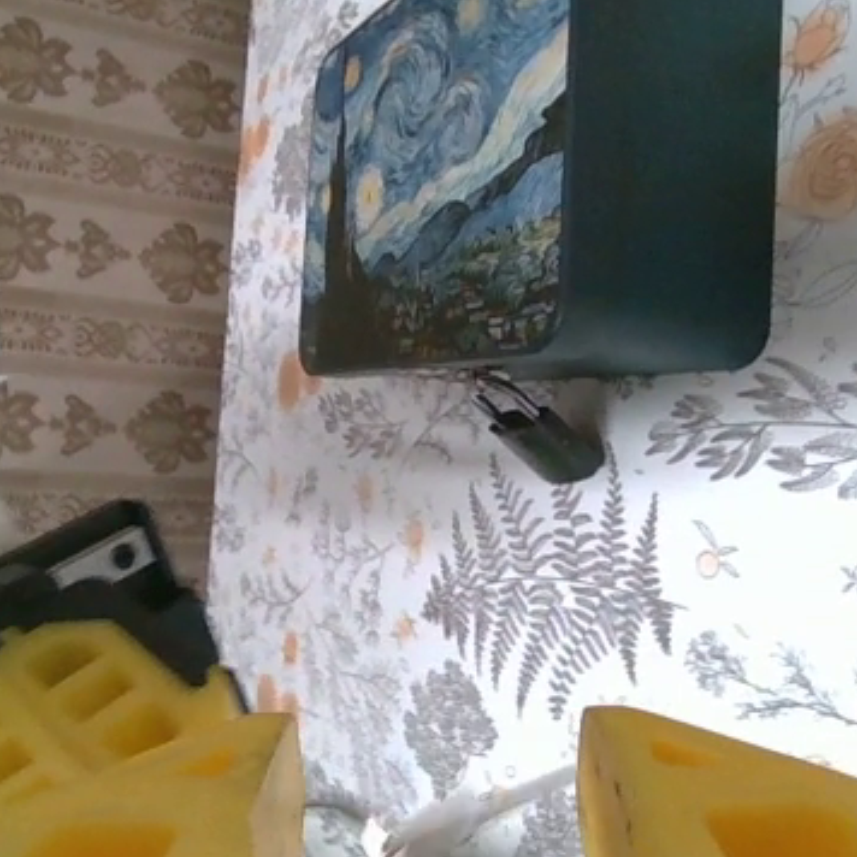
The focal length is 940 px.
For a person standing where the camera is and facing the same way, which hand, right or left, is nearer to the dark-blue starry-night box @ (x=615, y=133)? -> right
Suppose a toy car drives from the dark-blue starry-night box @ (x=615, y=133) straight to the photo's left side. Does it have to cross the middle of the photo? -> yes
